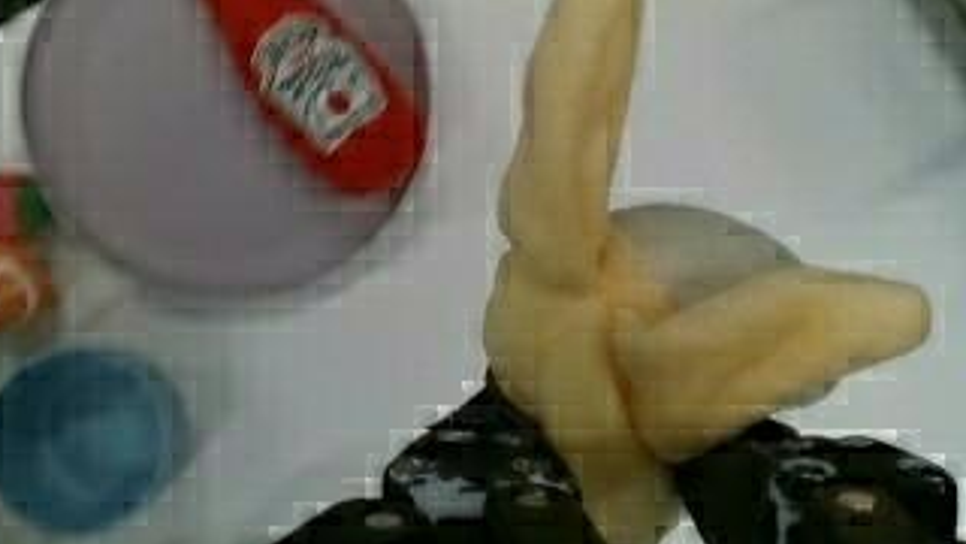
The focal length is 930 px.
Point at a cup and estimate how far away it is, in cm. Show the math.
Location: (83, 436)
Edge pixels: (45, 359), (124, 515)
Size in the image = √((124 − 45)² + (515 − 359)²) = 175 px
Real size ≈ 10.1 cm
Depth = focal length × real size ÷ size in the image = 930 × 10.1 ÷ 175 = 53.7 cm
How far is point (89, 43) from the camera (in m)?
0.523
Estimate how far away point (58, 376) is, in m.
0.532
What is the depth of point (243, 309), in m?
0.548
